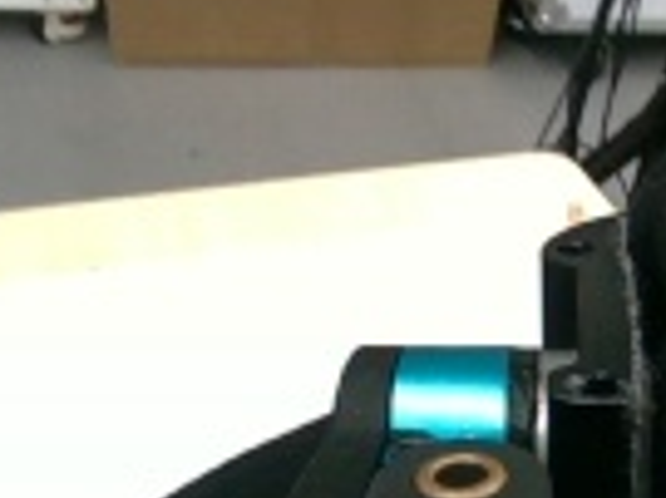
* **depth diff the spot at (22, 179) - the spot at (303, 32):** -0.3 m.
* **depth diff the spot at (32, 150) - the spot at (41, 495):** 1.4 m.
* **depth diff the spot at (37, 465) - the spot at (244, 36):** -1.6 m.
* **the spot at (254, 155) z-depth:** 1.9 m.
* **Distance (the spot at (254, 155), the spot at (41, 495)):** 1.4 m.
